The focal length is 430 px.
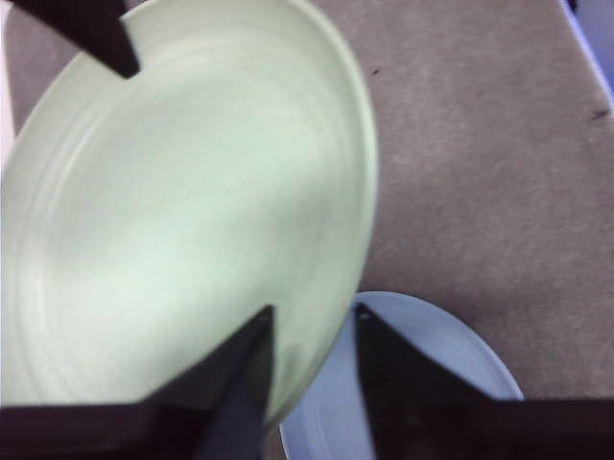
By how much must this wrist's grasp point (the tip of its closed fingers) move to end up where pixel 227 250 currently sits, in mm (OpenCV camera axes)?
(-34, -19, 39)

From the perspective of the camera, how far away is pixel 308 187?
159mm

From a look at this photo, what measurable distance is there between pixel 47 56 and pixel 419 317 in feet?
2.311

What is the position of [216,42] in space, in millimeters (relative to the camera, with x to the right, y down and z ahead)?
(-39, -76, 176)

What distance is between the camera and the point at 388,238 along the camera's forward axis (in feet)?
1.109

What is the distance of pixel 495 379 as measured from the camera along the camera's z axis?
0.281 m

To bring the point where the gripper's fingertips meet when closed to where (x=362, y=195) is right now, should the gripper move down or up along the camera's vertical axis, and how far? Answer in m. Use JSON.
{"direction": "up", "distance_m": 0.037}

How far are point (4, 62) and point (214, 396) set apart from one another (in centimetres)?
94.9

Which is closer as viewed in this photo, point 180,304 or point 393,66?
point 180,304

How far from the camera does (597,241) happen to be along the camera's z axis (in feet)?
0.852

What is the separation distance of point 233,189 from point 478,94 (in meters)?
0.206

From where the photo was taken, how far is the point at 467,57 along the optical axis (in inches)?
12.00

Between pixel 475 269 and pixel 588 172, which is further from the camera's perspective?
pixel 475 269

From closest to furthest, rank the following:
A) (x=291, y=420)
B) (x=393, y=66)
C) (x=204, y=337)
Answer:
(x=204, y=337) → (x=393, y=66) → (x=291, y=420)

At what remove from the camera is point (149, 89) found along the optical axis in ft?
0.633

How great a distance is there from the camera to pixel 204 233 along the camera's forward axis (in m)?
0.179

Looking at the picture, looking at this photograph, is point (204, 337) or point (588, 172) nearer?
point (204, 337)

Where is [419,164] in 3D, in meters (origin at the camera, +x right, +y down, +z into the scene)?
(0.078, -0.049, 0.324)

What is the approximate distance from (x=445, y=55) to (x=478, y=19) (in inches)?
1.17

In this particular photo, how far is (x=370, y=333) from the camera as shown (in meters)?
0.109

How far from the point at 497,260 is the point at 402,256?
0.068 m

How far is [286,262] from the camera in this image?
158 millimetres

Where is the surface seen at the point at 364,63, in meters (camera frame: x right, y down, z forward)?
(0.040, -0.135, 0.353)

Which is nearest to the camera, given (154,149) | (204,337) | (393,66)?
(204,337)

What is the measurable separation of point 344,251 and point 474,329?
0.210 m

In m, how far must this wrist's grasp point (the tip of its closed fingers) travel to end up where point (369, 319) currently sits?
0.021

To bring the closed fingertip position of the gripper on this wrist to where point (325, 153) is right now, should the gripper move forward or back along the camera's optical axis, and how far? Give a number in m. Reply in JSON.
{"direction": "forward", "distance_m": 0.020}
